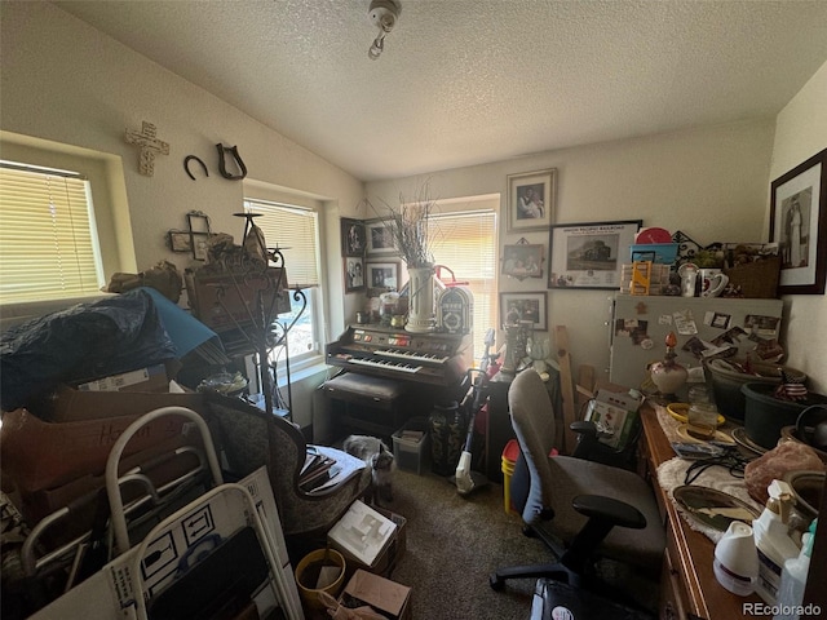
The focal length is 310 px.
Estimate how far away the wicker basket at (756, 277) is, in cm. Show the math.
Opposite edges: (725, 272), (780, 272)
Physical span ≈ 24.7 cm
Span in pixels = 780 − 725 = 55 px
Distance from the camera = focal length × physical span / span in pixels = 310 × 24.7 / 55 = 139.2 cm
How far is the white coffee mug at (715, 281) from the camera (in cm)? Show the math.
Opposite edges: (700, 282), (728, 282)
Physical span ≈ 13.1 cm
Span in pixels = 728 − 700 = 28 px
Distance from the camera = focal length × physical span / span in pixels = 310 × 13.1 / 28 = 145.0 cm
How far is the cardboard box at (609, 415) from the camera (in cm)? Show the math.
Opposite edges: (635, 390), (616, 450)
Physical span ≈ 31.2 cm
Span in pixels = √((635 − 616)² + (450 − 390)²) = 63 px
Distance from the camera = focal length × physical span / span in pixels = 310 × 31.2 / 63 = 153.5 cm
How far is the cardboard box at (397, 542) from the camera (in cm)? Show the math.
Opposite edges: (383, 506), (390, 576)
Physical span ≈ 33.2 cm
Span in pixels = √((390 − 383)² + (576 − 506)²) = 70 px
Distance from the camera = focal length × physical span / span in pixels = 310 × 33.2 / 70 = 147.0 cm
